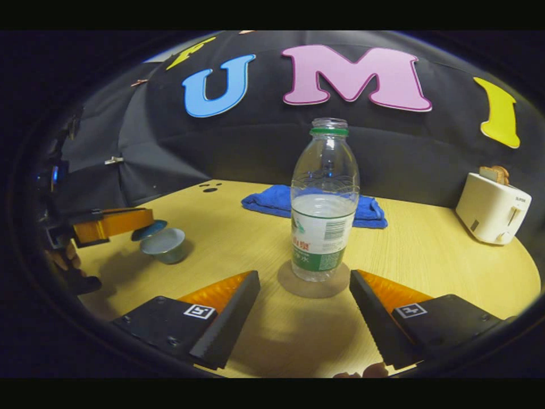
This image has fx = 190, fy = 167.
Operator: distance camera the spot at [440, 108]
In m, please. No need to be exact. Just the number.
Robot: 0.24
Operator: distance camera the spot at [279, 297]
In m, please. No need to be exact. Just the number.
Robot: 0.19
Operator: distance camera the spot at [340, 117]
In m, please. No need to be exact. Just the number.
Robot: 0.40
